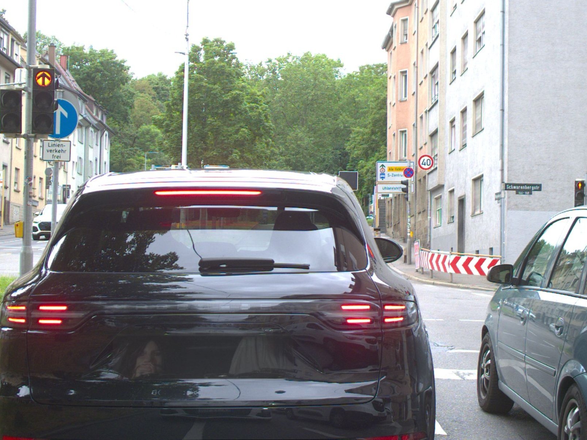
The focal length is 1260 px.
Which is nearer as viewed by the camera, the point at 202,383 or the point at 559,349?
the point at 202,383

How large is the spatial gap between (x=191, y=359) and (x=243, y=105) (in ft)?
186

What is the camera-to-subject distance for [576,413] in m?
6.77

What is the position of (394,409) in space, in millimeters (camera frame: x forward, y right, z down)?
(4932, 396, 737)

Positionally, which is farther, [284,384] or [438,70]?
[438,70]

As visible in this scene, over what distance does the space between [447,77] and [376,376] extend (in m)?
50.0

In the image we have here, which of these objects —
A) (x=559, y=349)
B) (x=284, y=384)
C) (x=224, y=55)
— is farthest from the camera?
(x=224, y=55)

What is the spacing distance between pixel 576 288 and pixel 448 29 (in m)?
46.5

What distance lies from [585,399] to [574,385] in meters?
0.09

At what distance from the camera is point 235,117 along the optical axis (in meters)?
64.2

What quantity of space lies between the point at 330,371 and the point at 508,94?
3420 centimetres

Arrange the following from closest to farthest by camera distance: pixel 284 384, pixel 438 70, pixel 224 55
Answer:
pixel 284 384, pixel 438 70, pixel 224 55

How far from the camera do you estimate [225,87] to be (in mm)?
60848

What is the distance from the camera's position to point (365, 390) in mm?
5047

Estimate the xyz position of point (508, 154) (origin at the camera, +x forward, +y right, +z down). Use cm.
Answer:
(3808, 649, -195)

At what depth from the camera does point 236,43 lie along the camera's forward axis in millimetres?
63611

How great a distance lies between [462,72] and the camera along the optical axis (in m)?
49.1

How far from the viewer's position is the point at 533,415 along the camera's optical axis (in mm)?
7802

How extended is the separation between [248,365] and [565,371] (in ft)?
7.89

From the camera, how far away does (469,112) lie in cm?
4652

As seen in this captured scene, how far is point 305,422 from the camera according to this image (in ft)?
16.1

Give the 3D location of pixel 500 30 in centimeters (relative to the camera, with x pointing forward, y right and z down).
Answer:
(3984, 654, -595)
